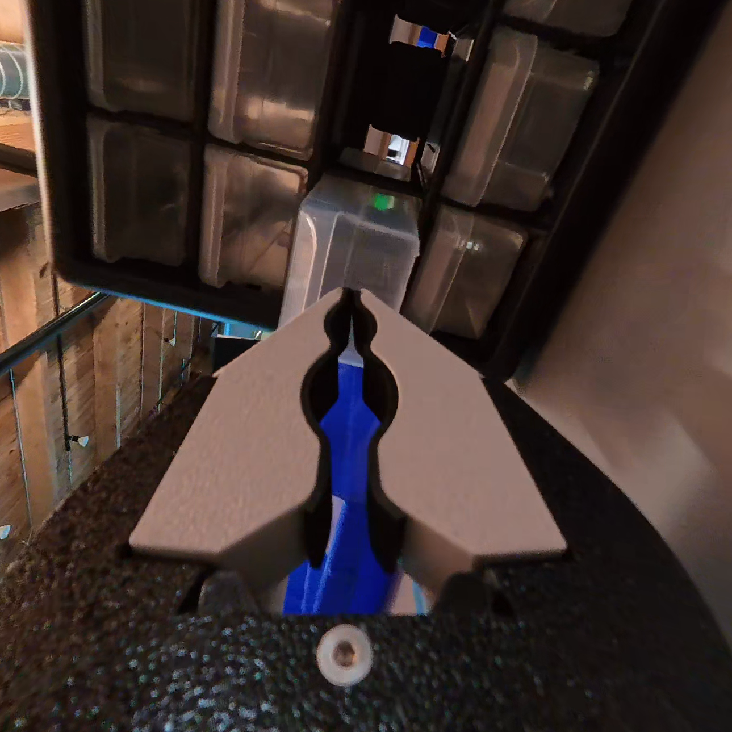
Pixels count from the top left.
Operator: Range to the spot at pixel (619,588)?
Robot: 6.3 cm
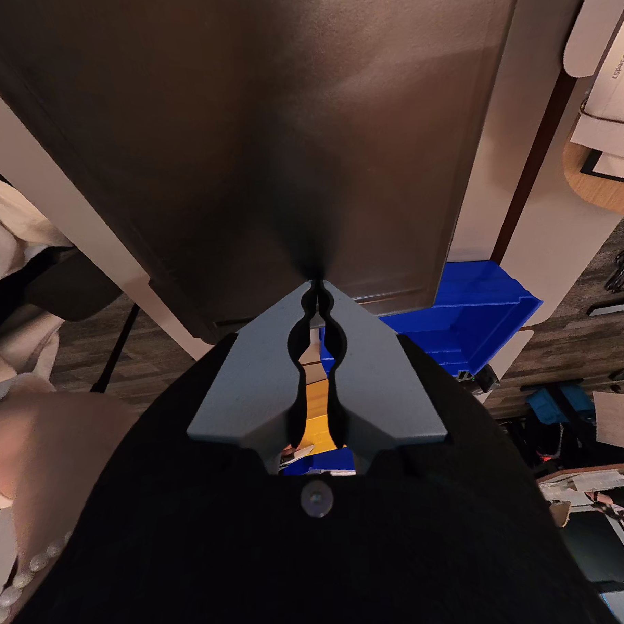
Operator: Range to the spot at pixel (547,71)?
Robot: 25.6 cm
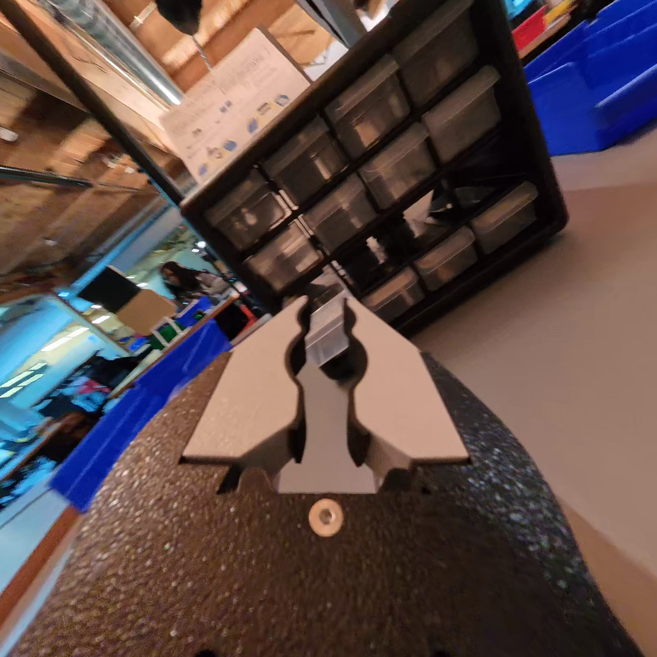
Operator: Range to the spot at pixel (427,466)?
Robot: 6.3 cm
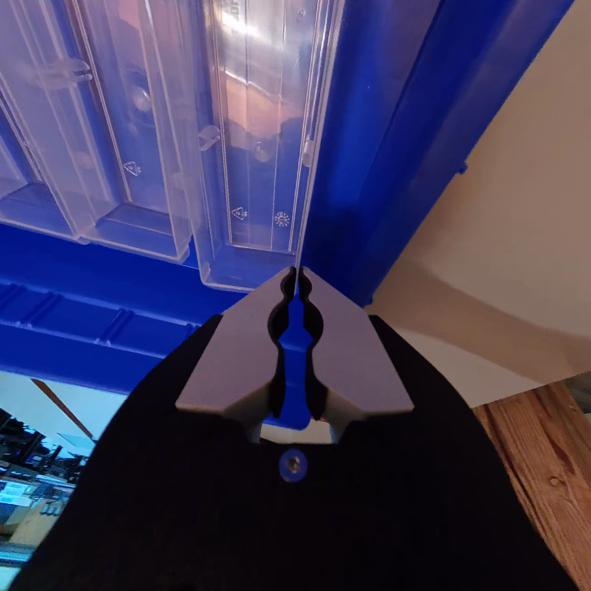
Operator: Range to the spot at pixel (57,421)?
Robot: 61.7 cm
